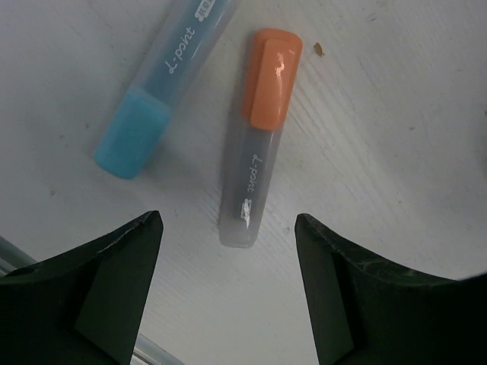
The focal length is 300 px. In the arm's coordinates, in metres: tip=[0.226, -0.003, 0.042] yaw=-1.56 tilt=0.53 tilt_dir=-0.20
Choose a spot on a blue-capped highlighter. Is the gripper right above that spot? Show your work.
Blue-capped highlighter: pixel (186, 38)
Where the gripper would land: (224, 200)
Error right in the picture ≈ -0.015 m
Error up in the picture ≈ 0.083 m
Picture right, in the arm's axes = (cos(yaw), sin(yaw)) = (cos(-1.56), sin(-1.56)) = (0.011, -1.000)
Picture up, in the arm's axes = (-sin(yaw), cos(yaw)) = (1.000, 0.011)
Move = error right * picture right + error up * picture up = -0.015 * (0.011, -1.000) + 0.083 * (1.000, 0.011) = (0.083, 0.016) m
New position = tip + move = (0.226, -0.003) + (0.083, 0.016) = (0.309, 0.013) m
Length of the move = sqrt(0.083^2 + 0.016^2) = 0.085 m
Lined up (within 0.02 m)? 0.085 >= 0.02, so no
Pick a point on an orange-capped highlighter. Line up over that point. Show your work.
Orange-capped highlighter: pixel (276, 49)
Where the gripper would land: (224, 200)
Error right in the picture ≈ 0.025 m
Error up in the picture ≈ 0.079 m
Picture right, in the arm's axes = (cos(yaw), sin(yaw)) = (cos(-1.56), sin(-1.56)) = (0.011, -1.000)
Picture up, in the arm's axes = (-sin(yaw), cos(yaw)) = (1.000, 0.011)
Move = error right * picture right + error up * picture up = 0.025 * (0.011, -1.000) + 0.079 * (1.000, 0.011) = (0.079, -0.024) m
New position = tip + move = (0.226, -0.003) + (0.079, -0.024) = (0.305, -0.027) m
Length of the move = sqrt(0.079^2 + (-0.024)^2) = 0.083 m
Lined up before moving (within 0.02 m)? 0.083 >= 0.02, so no
